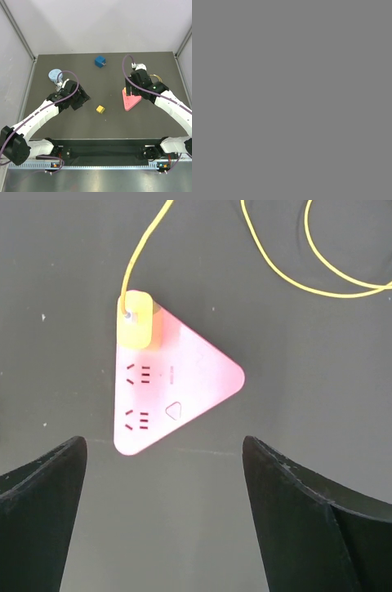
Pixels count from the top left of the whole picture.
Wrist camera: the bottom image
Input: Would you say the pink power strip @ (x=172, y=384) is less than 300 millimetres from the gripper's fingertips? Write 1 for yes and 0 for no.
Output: 1
